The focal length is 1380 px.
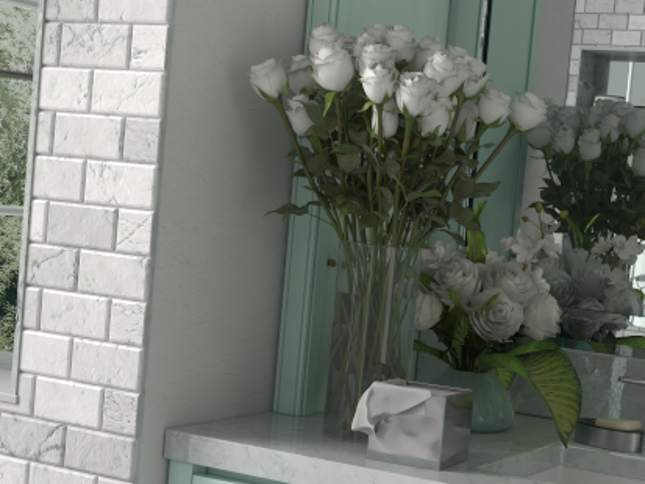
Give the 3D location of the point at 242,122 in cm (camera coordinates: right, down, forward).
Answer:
(-12, -19, 221)

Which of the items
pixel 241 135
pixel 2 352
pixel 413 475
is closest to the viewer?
pixel 413 475

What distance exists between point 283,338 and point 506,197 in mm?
550

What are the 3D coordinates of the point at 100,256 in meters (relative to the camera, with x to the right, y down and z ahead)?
(-0.33, 0.02, 2.08)

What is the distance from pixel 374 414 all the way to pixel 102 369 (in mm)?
418

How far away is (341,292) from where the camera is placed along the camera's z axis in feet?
6.99

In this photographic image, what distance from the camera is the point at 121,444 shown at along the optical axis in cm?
205

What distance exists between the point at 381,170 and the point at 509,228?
2.02 ft

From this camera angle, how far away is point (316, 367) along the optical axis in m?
2.35

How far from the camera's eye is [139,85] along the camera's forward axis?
2.04 meters

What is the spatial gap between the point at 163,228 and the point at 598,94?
904 mm

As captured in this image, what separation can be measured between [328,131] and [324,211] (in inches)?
10.5

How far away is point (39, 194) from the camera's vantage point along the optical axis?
214 centimetres

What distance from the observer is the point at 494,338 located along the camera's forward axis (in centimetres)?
225

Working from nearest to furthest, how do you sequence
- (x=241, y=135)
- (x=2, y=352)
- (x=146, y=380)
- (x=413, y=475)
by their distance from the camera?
1. (x=413, y=475)
2. (x=146, y=380)
3. (x=241, y=135)
4. (x=2, y=352)

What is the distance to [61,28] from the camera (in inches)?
83.7

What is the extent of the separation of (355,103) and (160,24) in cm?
31

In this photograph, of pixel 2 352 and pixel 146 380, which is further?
pixel 2 352

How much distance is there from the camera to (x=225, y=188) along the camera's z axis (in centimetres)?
218

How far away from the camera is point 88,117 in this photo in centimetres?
209

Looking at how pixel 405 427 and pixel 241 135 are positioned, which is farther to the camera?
pixel 241 135

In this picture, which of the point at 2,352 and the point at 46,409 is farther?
the point at 2,352

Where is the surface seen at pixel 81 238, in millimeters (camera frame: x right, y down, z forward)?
(-358, -5, 2097)
